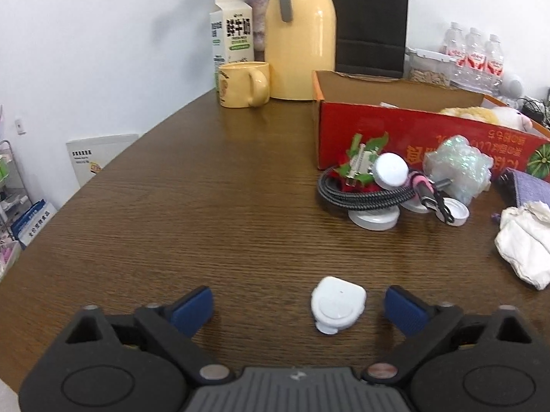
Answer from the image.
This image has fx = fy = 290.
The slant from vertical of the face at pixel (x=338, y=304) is 79 degrees.
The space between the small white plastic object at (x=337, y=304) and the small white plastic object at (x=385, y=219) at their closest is 2.7 inches.
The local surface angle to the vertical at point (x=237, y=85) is 1 degree.
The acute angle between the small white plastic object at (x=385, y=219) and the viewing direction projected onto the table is 89 degrees.
